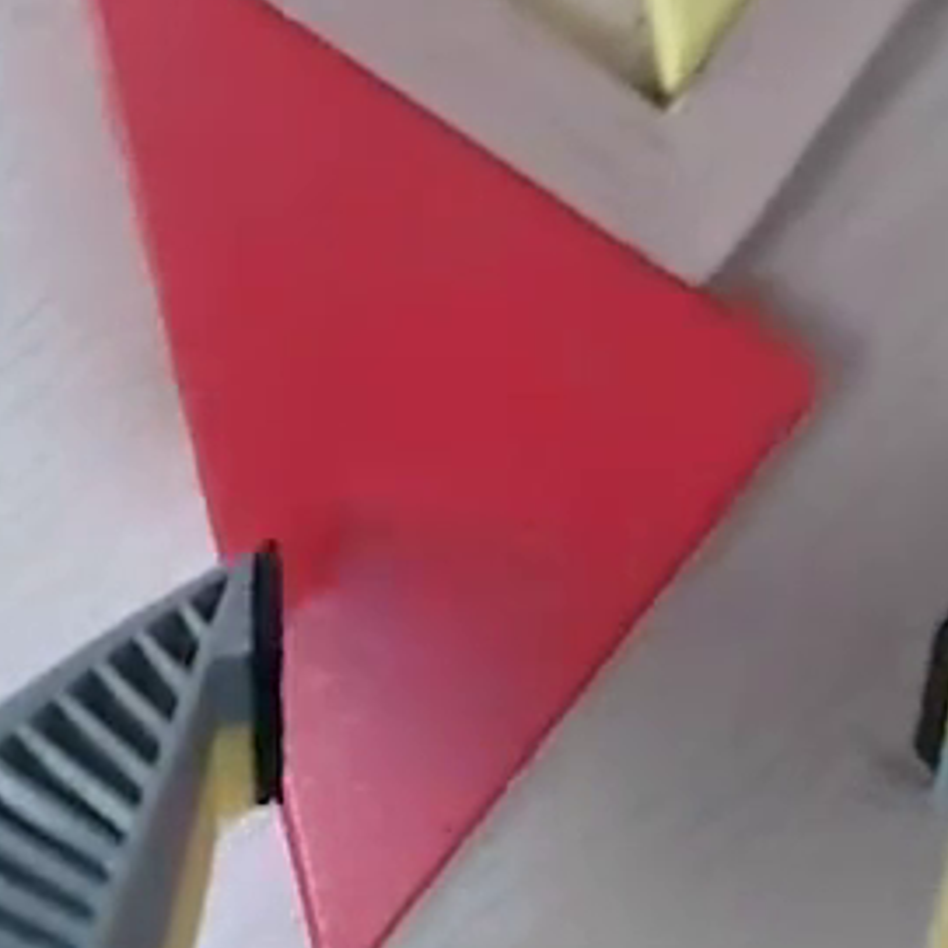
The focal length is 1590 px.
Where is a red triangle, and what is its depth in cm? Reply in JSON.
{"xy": [397, 386], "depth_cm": 12.7}
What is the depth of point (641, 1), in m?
0.121
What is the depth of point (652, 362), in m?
0.127
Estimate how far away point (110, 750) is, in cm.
10.0
